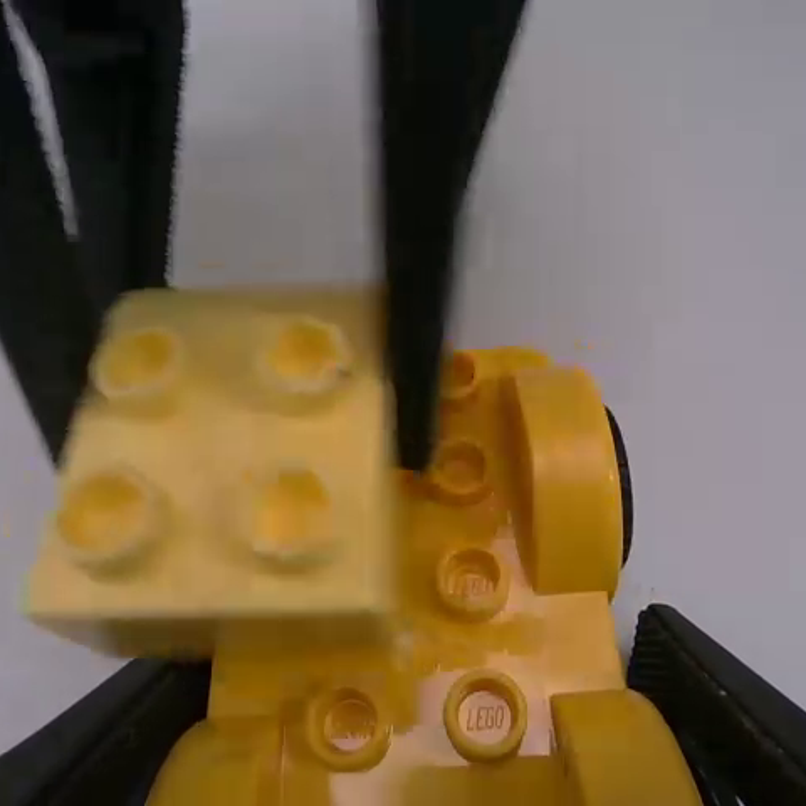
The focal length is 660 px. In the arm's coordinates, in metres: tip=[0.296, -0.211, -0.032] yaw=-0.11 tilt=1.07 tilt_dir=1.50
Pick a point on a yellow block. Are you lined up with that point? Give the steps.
Yellow block: pixel (224, 486)
Where the gripper would land, going straight down: (430, 647)
Error right in the picture ≈ -0.017 m
Error up in the picture ≈ 0.004 m
Picture right, in the arm's axes = (cos(yaw), sin(yaw)) = (cos(-0.11), sin(-0.11)) = (0.994, -0.110)
Picture up, in the arm's axes = (-sin(yaw), cos(yaw)) = (0.110, 0.994)
Move = error right × picture right + error up × picture up = -0.017 × (0.994, -0.110) + 0.004 × (0.110, 0.994) = (-0.016, 0.006) m
Goal = tip + move = (0.296, -0.211) + (-0.016, 0.006) = (0.280, -0.205) m
Length of the move = √((-0.016)² + 0.006²) = 0.017 m
Lined up (within 0.02 m)? 0.017 < 0.02, so yes
